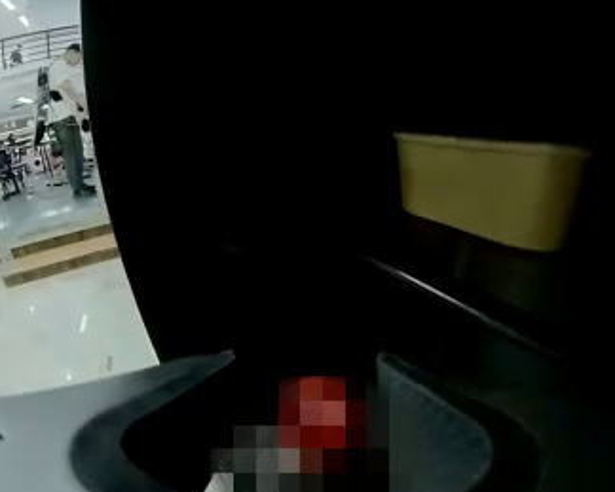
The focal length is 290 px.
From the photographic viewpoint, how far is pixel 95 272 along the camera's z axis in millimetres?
1888

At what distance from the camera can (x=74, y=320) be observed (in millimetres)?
1397

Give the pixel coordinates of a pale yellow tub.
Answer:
(488,187)

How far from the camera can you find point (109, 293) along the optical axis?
5.427 ft

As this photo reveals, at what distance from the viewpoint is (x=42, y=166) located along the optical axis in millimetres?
3761

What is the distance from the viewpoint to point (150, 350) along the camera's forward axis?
1240mm
